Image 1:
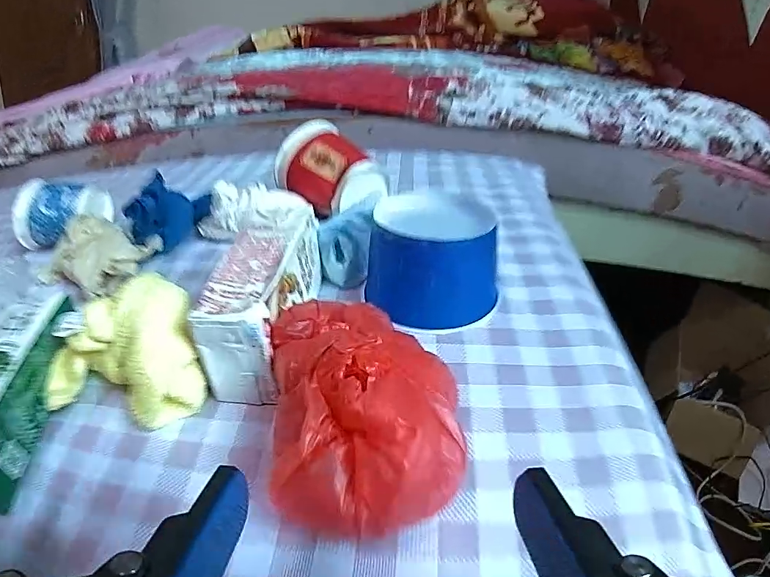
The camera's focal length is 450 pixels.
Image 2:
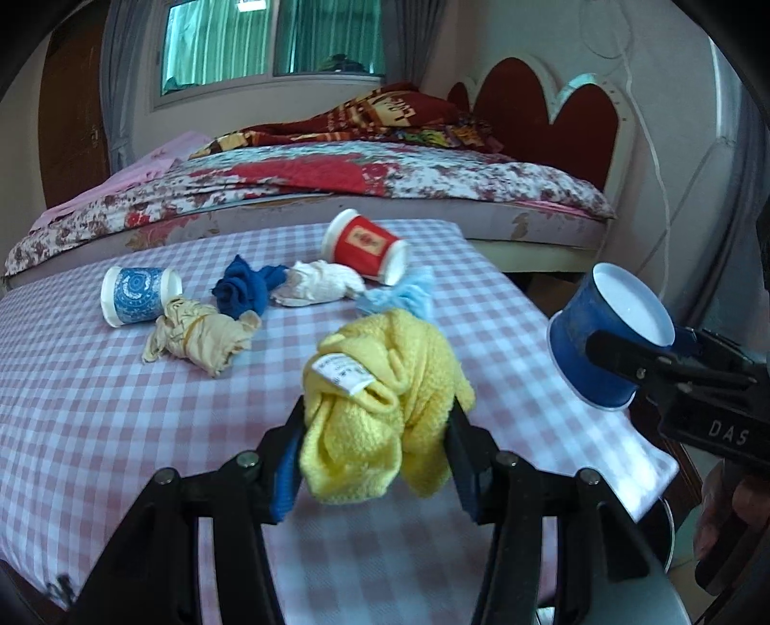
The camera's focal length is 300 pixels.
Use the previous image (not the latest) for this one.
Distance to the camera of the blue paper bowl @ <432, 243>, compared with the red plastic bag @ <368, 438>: farther.
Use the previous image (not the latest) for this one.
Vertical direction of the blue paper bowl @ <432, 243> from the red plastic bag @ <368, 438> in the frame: up
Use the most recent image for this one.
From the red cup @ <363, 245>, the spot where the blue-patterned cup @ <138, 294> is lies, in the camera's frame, 229 mm to the left, 52 mm down and 73 mm back.
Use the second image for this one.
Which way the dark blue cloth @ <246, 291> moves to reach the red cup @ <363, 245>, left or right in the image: right.
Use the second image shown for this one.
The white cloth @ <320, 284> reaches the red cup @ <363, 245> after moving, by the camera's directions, 40 mm to the right, 44 mm up and 24 mm forward.
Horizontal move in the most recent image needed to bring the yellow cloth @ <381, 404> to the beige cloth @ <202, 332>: left.
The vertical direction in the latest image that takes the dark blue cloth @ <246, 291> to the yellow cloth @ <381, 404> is down.
